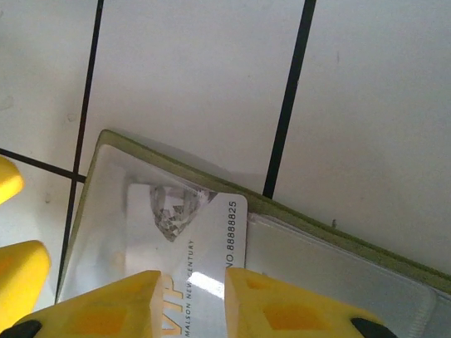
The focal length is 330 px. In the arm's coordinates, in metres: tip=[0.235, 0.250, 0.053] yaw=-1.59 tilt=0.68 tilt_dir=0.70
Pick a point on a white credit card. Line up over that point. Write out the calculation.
White credit card: pixel (208, 245)
Spot straight below the gripper: (234, 258)
Error right in the image: about -0.011 m
Error up in the image: about 0.004 m
Image right, in the arm's axes = (cos(yaw), sin(yaw)) = (cos(-1.59), sin(-1.59)) = (-0.019, -1.000)
Image up, in the arm's axes = (-sin(yaw), cos(yaw)) = (1.000, -0.019)
Move = error right * image right + error up * image up = -0.011 * (-0.019, -1.000) + 0.004 * (1.000, -0.019) = (0.004, 0.011) m
Target = tip + move = (0.235, 0.250) + (0.004, 0.011) = (0.239, 0.261) m
Length of the move = sqrt(0.004^2 + 0.011^2) = 0.012 m
Lined up already (within 0.02 m)? 0.012 < 0.02, so yes
